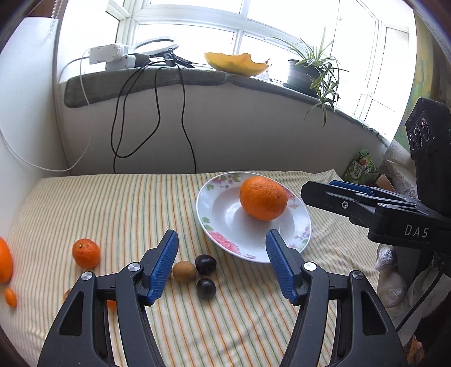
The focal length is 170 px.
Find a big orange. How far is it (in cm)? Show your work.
Pixel: (263, 199)
Edges: (240, 187), (284, 209)
Size in the image = √((284 − 240)² + (209 − 187)²) = 49 px
Actual size ≈ 7.2 cm
Depth = focal length × actual size / size in the image = 170 × 7.2 / 49 = 25.0 cm
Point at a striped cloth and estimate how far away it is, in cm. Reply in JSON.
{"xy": [126, 213], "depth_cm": 23.2}
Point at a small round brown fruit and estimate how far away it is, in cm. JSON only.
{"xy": [183, 270], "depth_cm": 17.2}
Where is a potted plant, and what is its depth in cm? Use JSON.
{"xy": [313, 73], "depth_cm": 37.5}
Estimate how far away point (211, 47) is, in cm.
86.1
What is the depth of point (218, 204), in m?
0.267
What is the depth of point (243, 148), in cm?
50.6
